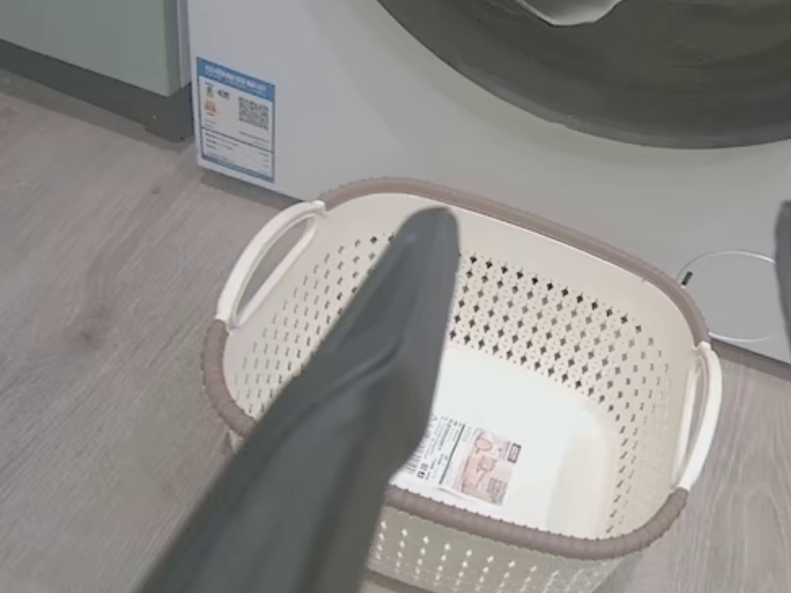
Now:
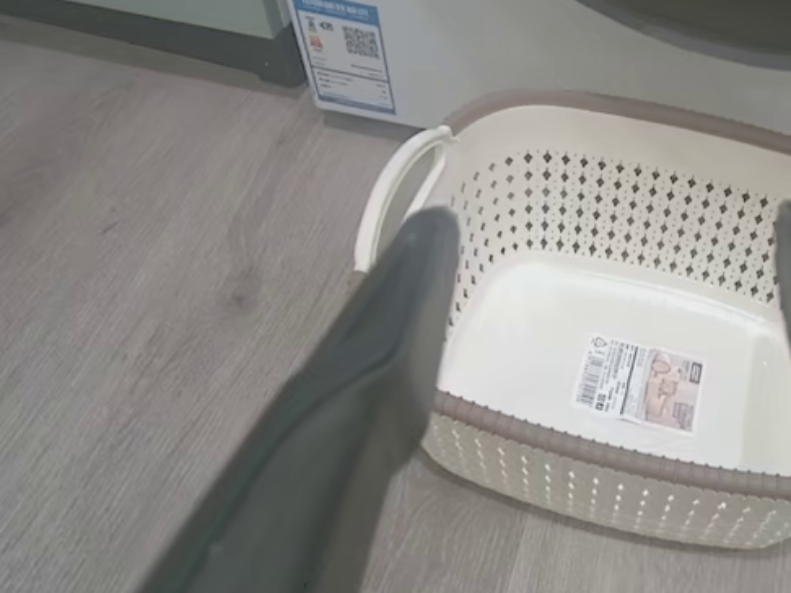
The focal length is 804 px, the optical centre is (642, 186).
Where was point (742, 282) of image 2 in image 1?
[569, 375]
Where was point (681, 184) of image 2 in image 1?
[525, 281]
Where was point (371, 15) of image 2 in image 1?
[269, 91]
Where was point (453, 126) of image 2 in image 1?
[327, 202]
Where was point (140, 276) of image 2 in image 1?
out of view
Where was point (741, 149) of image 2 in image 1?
[580, 257]
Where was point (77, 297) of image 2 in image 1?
out of view
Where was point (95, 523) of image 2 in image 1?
out of view
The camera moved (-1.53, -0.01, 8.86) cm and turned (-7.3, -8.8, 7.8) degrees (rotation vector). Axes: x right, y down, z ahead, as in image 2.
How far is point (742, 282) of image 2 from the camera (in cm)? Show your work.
Same point in image 1: (569, 375)
Lens distortion: small
Without the rotation = (569, 375) rotated by (7.3, 8.8, -7.8) degrees = (712, 269)
Parallax in x = 712 − 742 = -30 px
Pixels from centre = 712 − 642 = 70 px
Depth = (focal length × move right − pixels from centre × move ahead) ÷ parallax = (804 × (-1.53) − 70 × 8.86) ÷ (-30) = (-1230.12 − 620.2) ÷ (-30) = -1850.32 ÷ (-30) = 61.7 cm
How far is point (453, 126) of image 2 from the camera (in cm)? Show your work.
Same point in image 1: (327, 202)
Lens distortion: small
Without the rotation = (327, 202) rotated by (7.3, 8.8, -7.8) degrees = (460, 134)
Parallax in y = 134 − 126 = 8 px, too small to triangulate
Depth by eye ≈ 51.6 cm
